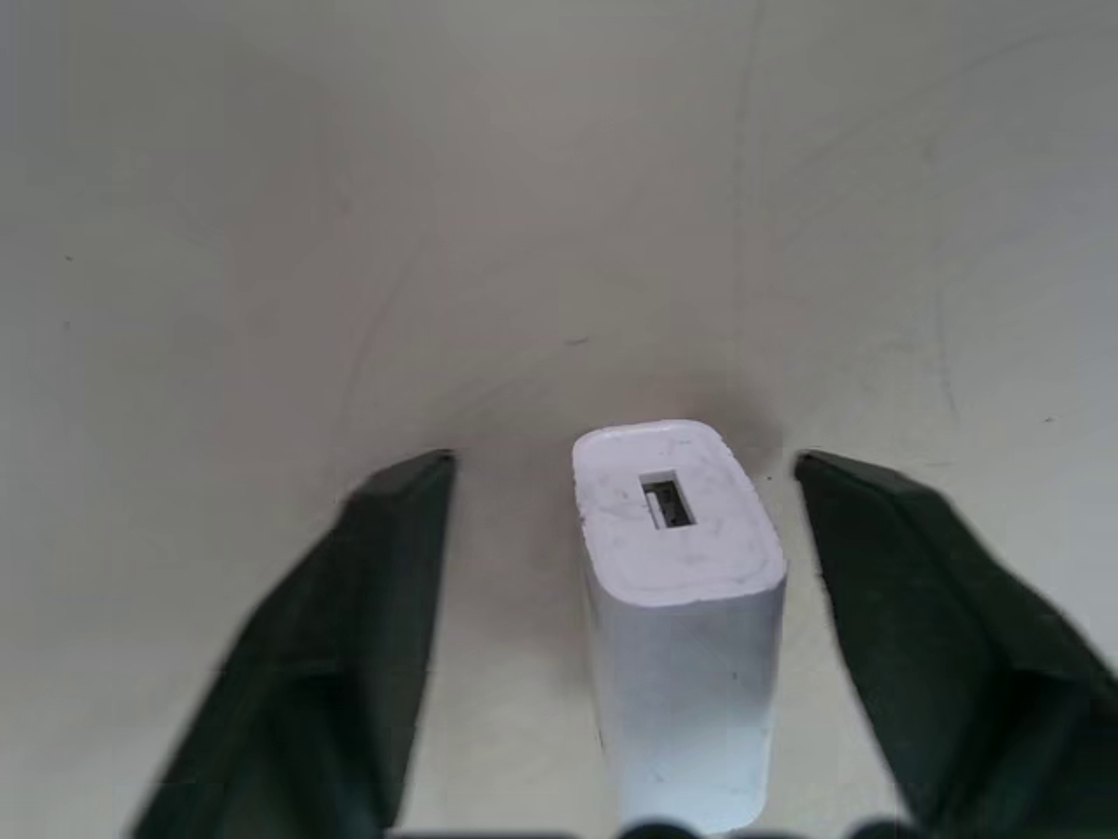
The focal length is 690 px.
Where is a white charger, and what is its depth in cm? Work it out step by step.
Position in the image: (676, 614)
Endpoints: (590, 637), (782, 618)
Apparent size = sqrt((782 - 590)^2 + (637 - 618)^2) = 193 px
True size: about 2.4 cm
Distance = focal length * true size / apparent size = 690 * 2.4 / 193 = 8.6 cm
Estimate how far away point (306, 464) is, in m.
0.10
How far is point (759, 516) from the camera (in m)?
0.09
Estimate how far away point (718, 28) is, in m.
0.08
